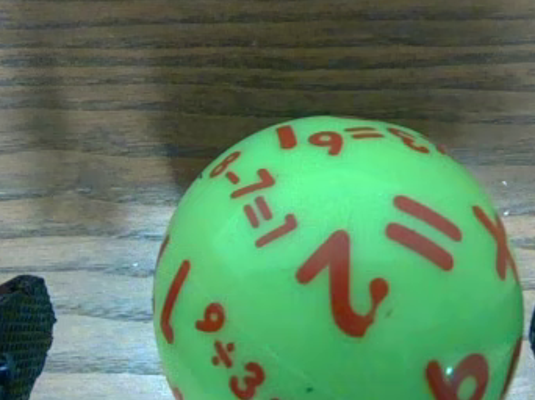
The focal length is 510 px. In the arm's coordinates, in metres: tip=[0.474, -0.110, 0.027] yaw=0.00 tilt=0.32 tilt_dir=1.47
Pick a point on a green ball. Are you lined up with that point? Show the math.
Green ball: pixel (338, 288)
Spot straight below the gripper: (278, 305)
Offset right in the image ≈ 0.008 m
Offset up in the image ≈ 0.014 m
Image right, in the arm's axes = (cos(yaw), sin(yaw)) = (cos(0.00), sin(0.00)) = (1.000, 0.000)
Image up, in the arm's axes = (-sin(yaw), cos(yaw)) = (0.000, 1.000)
Move = offset right * image right + offset up * image up = 0.008 * (1.000, 0.000) + 0.014 * (0.000, 1.000) = (0.008, 0.014) m
New position = tip + move = (0.474, -0.110) + (0.008, 0.014) = (0.482, -0.096) m
Length of the move = sqrt(0.008^2 + 0.014^2) = 0.016 m
Lined up (within 0.02 m)? 0.016 < 0.02, so yes
